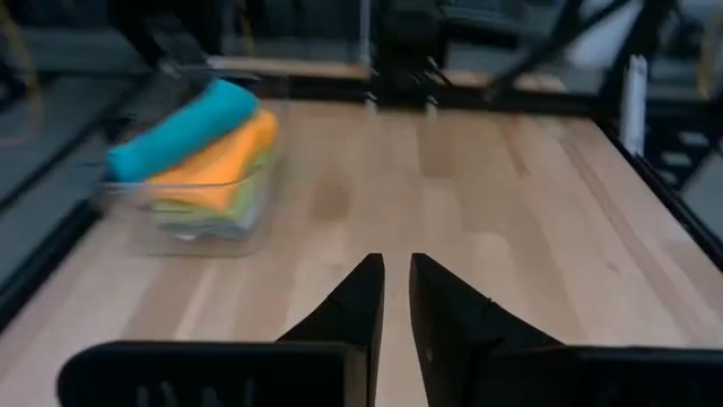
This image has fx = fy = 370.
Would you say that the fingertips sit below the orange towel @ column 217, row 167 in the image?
yes
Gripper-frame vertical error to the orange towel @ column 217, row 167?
3.5 cm down
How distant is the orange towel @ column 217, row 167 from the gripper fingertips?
31.8 cm
